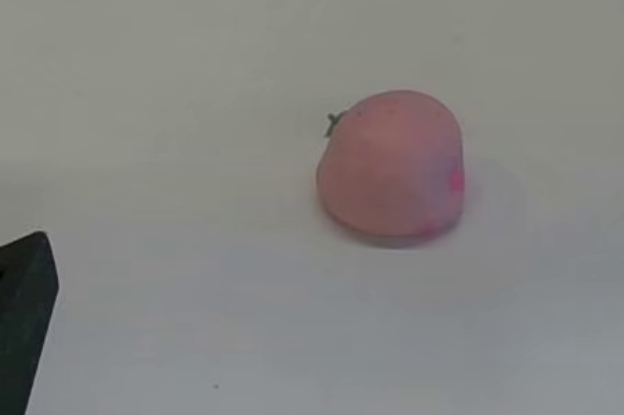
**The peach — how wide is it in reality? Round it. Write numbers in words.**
six centimetres

